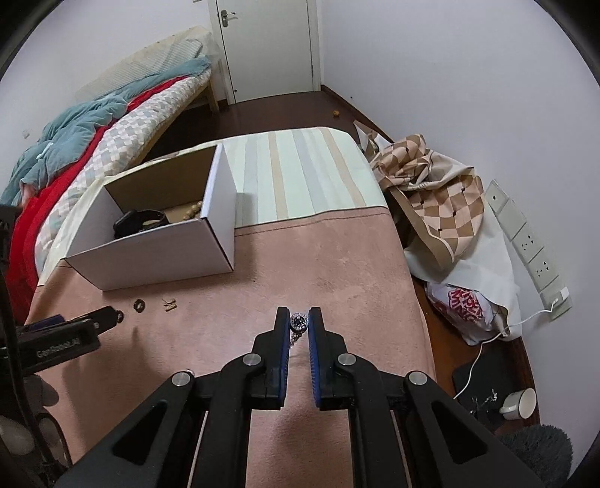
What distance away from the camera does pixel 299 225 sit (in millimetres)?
231

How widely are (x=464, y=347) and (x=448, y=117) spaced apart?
2.513 ft

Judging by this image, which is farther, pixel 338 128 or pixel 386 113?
pixel 338 128

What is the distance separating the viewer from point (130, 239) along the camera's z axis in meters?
0.146

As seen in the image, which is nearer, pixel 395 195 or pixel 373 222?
pixel 373 222

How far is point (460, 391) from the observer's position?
426 mm

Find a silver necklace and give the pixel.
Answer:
[299, 322]

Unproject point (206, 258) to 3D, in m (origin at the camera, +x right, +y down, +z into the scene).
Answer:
(-0.077, 0.003, 0.183)

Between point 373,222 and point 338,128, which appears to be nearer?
point 373,222

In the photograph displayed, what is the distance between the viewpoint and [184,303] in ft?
0.616

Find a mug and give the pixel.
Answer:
(519,404)

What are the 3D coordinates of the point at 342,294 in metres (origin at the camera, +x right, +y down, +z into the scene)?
(0.035, 0.032, 0.185)

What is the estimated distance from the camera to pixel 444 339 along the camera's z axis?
0.540 metres

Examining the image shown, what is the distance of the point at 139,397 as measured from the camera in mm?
134

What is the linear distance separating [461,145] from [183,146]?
164.2 centimetres

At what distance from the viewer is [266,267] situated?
204 mm

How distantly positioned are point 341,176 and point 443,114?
712mm

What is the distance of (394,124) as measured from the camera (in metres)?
0.977

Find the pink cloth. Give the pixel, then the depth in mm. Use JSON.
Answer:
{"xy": [338, 263], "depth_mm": 202}

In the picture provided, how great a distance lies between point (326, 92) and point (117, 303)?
233.1cm

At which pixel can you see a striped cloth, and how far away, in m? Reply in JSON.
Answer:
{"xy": [300, 173], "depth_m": 0.283}
